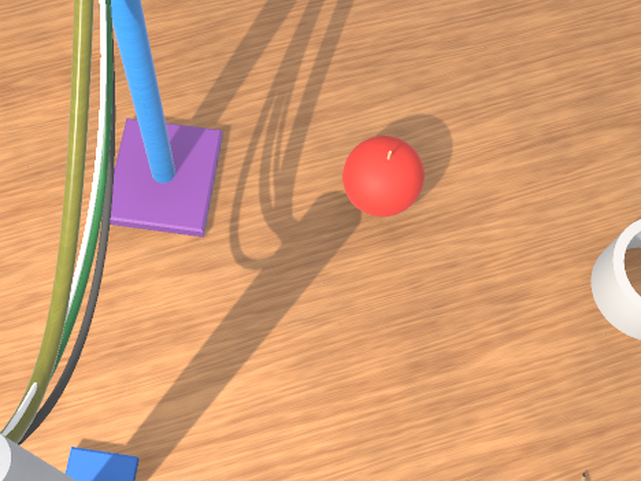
please estimate depth for point (359,178)
Measure in centimeters.
69.3 cm

Could you work out the distance between point (359,178) and point (60,454) in centimeters?
32.7 cm

Need the camera-distance difference: point (596,272) minus point (117,465). Measure in centimeters.
9.4 cm

what depth is point (436,84) at
Measure in centimeters.
79.7 cm

Distance of point (136,165) from the lens in centimeters?
72.7 cm

distance camera point (60,454)
Measure in centimeters.
63.9 cm

i need the depth for point (623,318)
Measure in centimeters.
69.4 cm

